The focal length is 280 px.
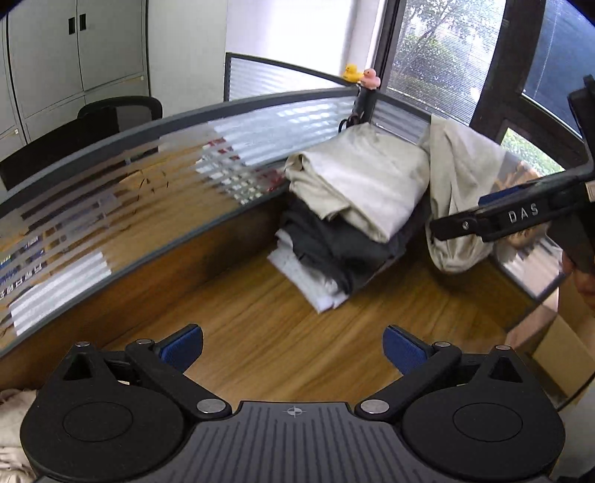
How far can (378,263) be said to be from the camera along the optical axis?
45.2 cm

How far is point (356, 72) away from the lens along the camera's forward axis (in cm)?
55.6

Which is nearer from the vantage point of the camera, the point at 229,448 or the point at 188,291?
the point at 229,448

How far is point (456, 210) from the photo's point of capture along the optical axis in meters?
0.463

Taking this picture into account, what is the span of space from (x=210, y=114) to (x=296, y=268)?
36.9cm

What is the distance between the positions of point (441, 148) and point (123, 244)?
0.593 m

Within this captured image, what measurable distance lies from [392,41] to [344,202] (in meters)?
1.510

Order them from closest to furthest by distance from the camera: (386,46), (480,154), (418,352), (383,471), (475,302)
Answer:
(383,471) → (418,352) → (480,154) → (475,302) → (386,46)

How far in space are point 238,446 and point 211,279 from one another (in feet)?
1.800

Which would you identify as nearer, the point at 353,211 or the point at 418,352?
the point at 418,352

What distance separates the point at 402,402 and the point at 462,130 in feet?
1.860

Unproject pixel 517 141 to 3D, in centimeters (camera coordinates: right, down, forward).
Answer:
(106.1, -55.2, 94.3)

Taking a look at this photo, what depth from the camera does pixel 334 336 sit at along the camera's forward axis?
1.758ft

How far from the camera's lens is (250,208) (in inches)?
20.91

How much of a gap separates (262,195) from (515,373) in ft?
1.742

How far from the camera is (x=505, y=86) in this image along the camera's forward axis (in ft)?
2.839

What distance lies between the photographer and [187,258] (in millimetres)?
484

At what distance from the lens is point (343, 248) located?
0.447 m

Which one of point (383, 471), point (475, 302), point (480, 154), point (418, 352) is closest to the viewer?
point (383, 471)

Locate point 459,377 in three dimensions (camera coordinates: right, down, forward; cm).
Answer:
(5.6, 4.1, 7.8)

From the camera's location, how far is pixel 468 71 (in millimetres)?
1010

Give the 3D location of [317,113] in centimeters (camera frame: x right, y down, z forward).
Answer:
(4.3, -29.3, 51.8)

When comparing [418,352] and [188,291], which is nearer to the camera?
[418,352]
